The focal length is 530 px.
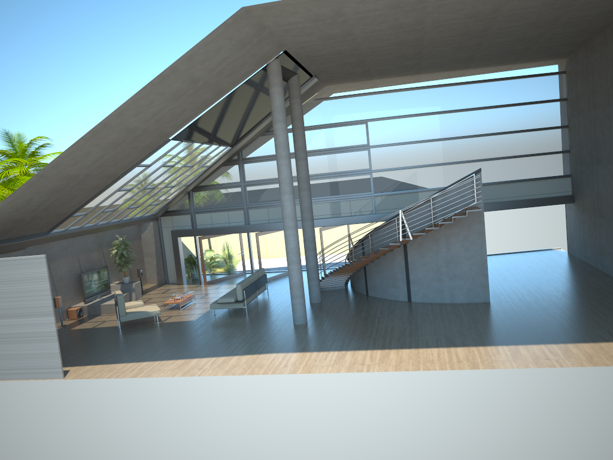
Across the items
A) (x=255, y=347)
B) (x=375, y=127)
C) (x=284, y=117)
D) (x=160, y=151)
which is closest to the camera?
(x=255, y=347)

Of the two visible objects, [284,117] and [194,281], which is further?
[194,281]

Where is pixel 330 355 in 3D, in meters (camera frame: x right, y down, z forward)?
(0.52, 2.70, 11.43)

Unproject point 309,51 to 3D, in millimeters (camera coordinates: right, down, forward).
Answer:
(71, -4681, 13955)

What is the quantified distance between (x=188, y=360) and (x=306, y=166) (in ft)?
22.5

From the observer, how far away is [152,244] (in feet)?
74.3

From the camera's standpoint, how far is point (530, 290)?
15216mm

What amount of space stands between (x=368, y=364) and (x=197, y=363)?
3858 millimetres

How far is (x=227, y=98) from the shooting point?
14.0 metres

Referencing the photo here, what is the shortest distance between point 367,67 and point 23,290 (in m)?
11.6

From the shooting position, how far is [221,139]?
17.3 meters

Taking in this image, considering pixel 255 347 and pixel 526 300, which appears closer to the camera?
pixel 255 347

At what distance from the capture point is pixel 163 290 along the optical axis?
21.1 m

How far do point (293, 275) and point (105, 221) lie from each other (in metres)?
7.68

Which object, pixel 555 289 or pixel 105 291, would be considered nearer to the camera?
pixel 555 289

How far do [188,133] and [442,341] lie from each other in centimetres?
865

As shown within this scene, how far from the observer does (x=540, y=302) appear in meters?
13.9

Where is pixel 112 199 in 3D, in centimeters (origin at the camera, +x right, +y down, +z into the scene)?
(-589, -92, 1610)

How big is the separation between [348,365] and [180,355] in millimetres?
4210

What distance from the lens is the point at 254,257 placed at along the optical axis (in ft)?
91.7

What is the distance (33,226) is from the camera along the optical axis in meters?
14.2

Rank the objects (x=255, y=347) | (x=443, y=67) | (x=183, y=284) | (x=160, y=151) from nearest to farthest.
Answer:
(x=255, y=347), (x=160, y=151), (x=443, y=67), (x=183, y=284)

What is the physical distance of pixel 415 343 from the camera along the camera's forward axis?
11.7 m
